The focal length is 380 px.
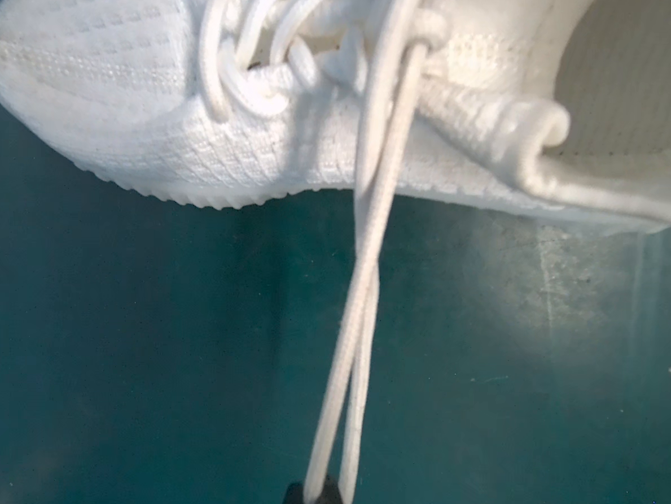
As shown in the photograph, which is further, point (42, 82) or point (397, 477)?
point (397, 477)

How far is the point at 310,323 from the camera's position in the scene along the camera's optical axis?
17.2cm

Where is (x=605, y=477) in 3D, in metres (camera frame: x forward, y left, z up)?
(0.177, -0.122, -0.096)

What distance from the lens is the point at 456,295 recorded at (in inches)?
6.36

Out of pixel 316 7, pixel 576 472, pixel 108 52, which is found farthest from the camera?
pixel 576 472

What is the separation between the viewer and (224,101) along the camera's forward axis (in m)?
0.107

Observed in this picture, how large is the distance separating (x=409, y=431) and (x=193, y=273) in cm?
12.5

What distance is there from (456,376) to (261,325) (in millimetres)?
92

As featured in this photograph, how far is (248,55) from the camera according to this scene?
0.103 metres

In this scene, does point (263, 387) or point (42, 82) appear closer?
point (42, 82)

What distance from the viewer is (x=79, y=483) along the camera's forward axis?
22.1cm

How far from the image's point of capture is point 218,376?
0.611 feet

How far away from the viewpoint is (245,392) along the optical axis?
0.187 meters

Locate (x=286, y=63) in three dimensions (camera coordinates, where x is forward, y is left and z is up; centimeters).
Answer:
(10.1, 1.3, 4.5)

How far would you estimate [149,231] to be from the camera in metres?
0.169

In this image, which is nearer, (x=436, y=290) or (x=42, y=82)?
(x=42, y=82)

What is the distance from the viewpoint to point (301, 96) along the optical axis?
0.103 meters

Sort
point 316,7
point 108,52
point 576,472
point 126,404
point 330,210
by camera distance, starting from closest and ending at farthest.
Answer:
point 316,7 < point 108,52 < point 330,210 < point 576,472 < point 126,404

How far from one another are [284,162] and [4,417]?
0.245m

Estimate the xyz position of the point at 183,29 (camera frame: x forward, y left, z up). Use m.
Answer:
(0.108, 0.044, 0.059)

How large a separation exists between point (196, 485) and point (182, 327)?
96 millimetres

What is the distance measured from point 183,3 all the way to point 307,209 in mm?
77

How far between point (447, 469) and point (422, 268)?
9.8 centimetres
